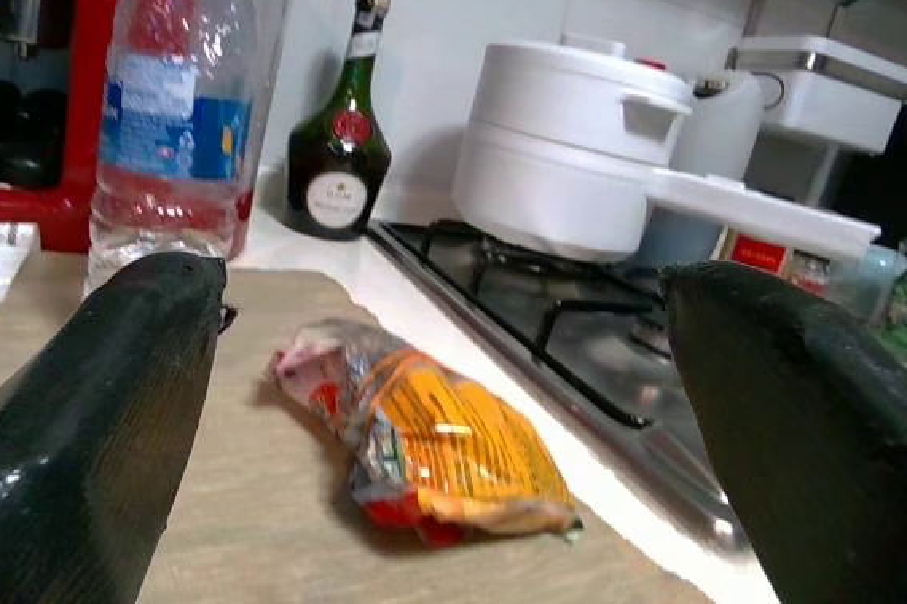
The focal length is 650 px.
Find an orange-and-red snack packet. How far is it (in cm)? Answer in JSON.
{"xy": [429, 437], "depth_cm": 23.1}
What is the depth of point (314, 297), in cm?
46.9
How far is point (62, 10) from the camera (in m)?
0.470
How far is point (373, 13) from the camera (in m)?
0.608
